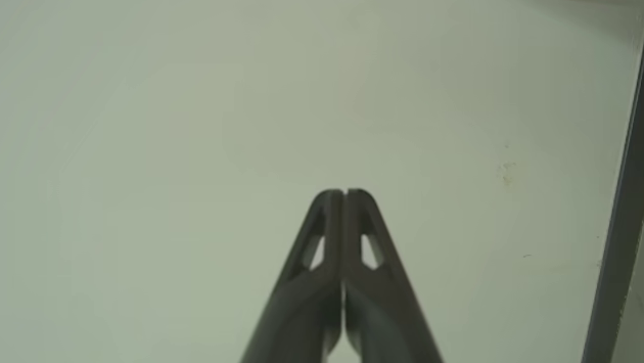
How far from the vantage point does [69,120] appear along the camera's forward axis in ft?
1.89

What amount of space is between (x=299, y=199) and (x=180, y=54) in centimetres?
21.3

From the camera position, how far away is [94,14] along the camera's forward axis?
533 mm

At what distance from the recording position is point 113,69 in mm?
558

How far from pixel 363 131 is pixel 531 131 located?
0.21m

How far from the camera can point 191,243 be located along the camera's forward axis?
2.135 ft

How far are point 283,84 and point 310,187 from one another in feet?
0.43

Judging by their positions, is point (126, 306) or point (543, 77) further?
point (126, 306)

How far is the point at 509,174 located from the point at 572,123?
0.329 ft

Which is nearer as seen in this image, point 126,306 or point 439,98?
point 439,98

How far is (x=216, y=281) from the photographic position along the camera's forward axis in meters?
0.68

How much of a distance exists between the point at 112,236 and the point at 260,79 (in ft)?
0.88

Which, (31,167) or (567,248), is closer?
(31,167)

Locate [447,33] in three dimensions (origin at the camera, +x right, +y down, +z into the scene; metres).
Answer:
(0.142, -0.169, 0.559)

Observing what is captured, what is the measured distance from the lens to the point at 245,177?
24.39 inches

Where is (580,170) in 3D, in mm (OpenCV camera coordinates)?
(342, -17, 638)

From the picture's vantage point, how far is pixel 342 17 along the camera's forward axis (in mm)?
548

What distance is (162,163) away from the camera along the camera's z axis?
60.6 cm

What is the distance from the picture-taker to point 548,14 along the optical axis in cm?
55.4

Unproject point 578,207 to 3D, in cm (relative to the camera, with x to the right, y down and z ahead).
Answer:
(35.2, 3.3, 66.0)

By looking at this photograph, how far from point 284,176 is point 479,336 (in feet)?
1.30
